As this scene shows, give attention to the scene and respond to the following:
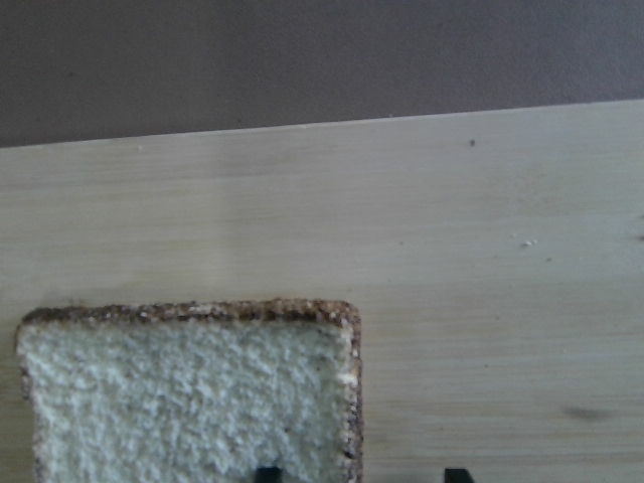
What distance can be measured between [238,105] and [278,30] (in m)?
0.03

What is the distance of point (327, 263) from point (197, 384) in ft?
0.19

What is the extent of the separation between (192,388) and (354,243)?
72 millimetres

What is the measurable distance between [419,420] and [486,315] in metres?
0.04

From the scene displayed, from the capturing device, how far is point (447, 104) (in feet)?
0.54

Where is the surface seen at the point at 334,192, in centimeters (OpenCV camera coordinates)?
(0.4, -1.6, 15.6)

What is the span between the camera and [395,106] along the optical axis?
16.6cm

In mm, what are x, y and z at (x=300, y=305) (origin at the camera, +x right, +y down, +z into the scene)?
(-7, 22, 153)

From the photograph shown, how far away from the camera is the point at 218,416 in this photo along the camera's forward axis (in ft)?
0.50

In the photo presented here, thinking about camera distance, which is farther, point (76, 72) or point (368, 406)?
point (76, 72)

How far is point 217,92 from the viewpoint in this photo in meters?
0.17

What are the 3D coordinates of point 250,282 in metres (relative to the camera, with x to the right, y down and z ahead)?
(-0.024, 0.014, 0.156)

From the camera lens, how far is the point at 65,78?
0.17m

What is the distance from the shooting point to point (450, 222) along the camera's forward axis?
15.3cm

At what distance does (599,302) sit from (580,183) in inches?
1.53

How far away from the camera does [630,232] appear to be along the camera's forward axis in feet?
0.49

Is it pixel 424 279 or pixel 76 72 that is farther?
pixel 76 72

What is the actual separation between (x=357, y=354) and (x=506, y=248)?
0.196ft

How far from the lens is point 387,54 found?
166 mm

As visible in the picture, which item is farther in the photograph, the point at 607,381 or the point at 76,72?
the point at 76,72

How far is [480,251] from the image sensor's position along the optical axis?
152 mm
